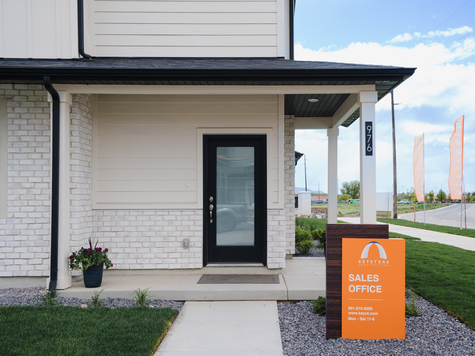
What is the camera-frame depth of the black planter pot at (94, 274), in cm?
496.5
